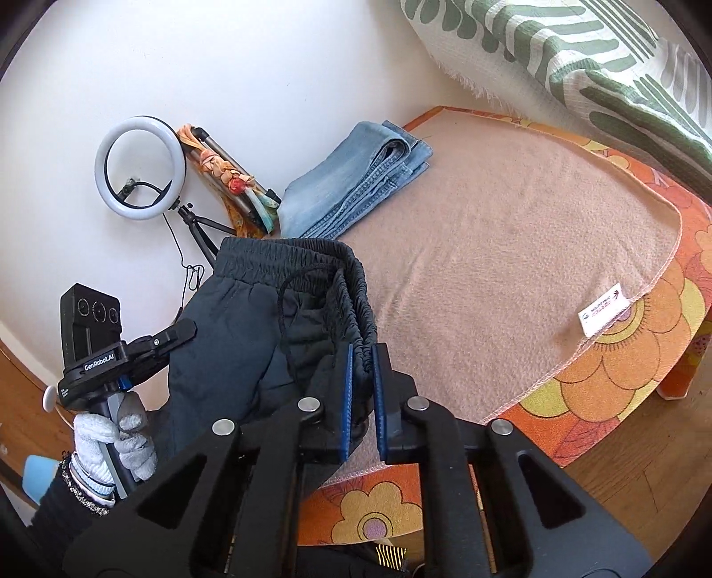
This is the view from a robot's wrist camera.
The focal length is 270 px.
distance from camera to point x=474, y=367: 16.0 centimeters
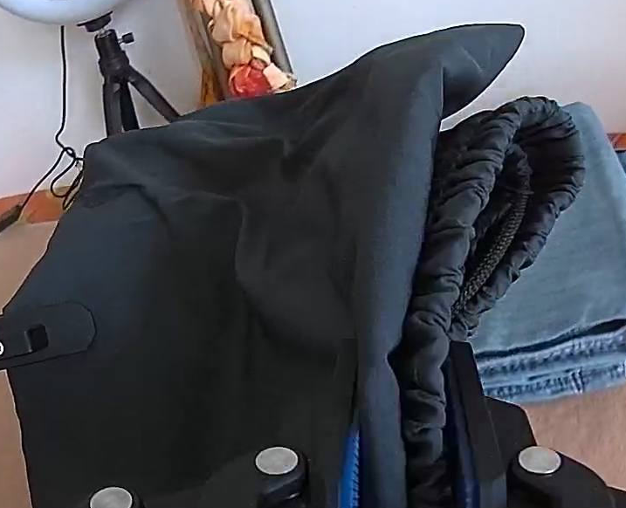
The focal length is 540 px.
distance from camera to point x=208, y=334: 17.2 centimeters
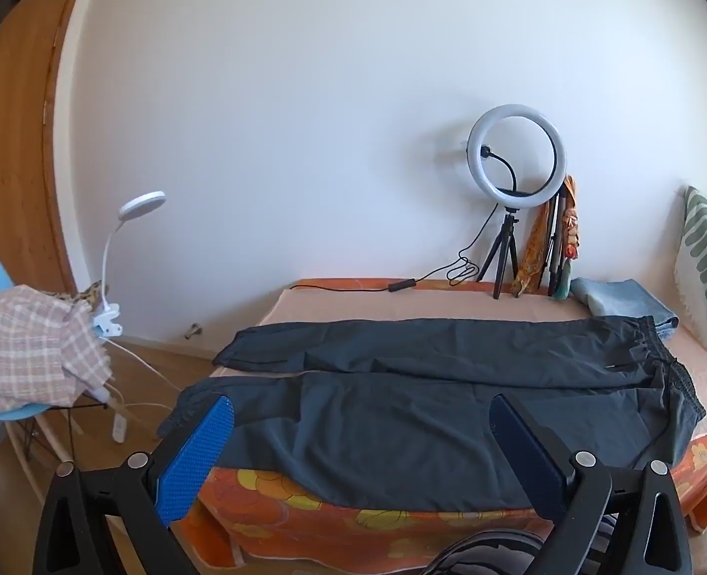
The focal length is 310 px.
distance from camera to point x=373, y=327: 55.3 centimeters
